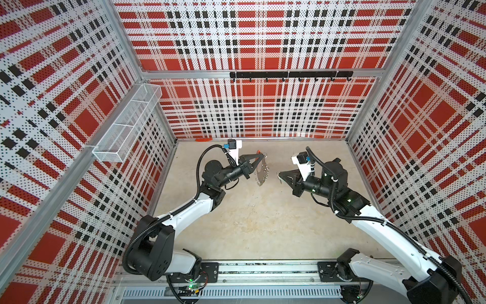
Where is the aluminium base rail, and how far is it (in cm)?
(246, 281), 73.8 cm
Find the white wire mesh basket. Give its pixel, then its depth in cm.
(125, 130), 75.8 cm
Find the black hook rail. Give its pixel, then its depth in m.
(249, 75), 0.909 m
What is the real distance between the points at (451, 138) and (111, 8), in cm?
132.6
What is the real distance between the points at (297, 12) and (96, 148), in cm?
90.4
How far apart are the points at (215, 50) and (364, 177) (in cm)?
106.8
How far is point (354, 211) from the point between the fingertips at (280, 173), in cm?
27.5
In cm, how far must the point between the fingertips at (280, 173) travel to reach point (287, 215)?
30.9
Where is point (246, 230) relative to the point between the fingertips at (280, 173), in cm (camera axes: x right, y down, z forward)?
-13.5, 27.7, 16.0
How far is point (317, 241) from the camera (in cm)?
82.8
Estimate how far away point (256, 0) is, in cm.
71.8
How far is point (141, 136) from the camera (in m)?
0.952
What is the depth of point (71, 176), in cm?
55.1
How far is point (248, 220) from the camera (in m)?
0.890
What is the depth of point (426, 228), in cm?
71.8
